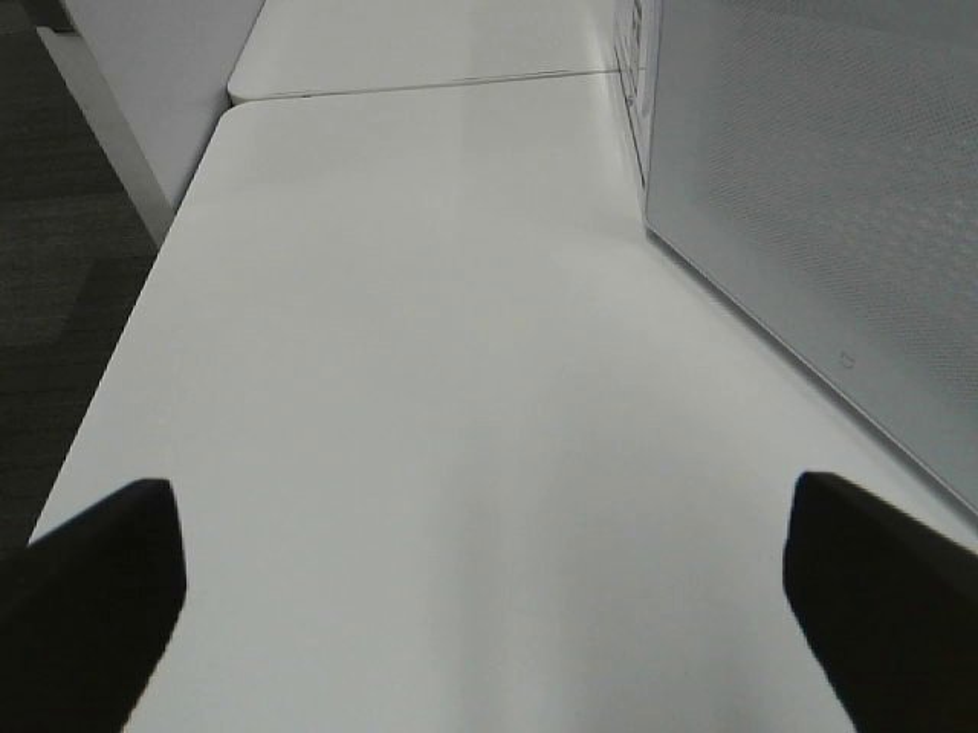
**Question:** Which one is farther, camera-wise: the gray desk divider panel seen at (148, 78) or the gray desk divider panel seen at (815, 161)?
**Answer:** The more distant is the gray desk divider panel seen at (148, 78).

